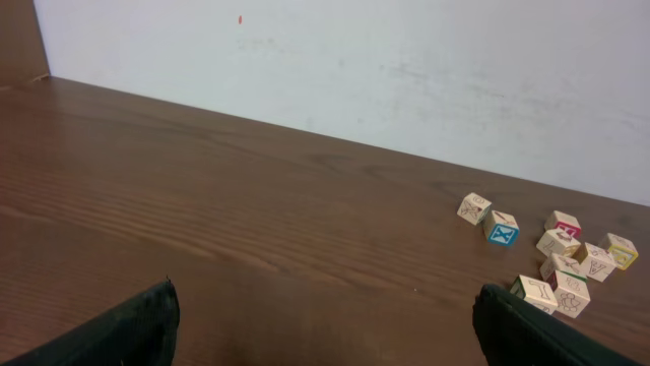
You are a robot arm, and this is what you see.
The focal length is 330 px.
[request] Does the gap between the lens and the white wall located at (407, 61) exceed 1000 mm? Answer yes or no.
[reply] no
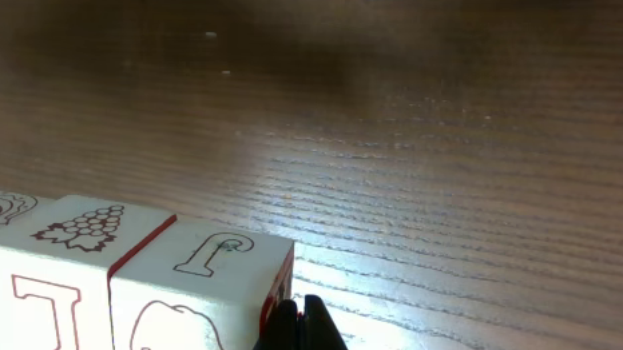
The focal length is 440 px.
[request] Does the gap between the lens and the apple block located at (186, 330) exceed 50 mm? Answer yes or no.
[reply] yes
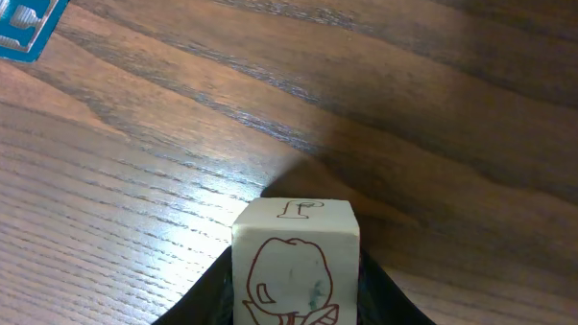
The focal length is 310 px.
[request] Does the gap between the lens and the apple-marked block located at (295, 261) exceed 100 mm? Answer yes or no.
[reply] no
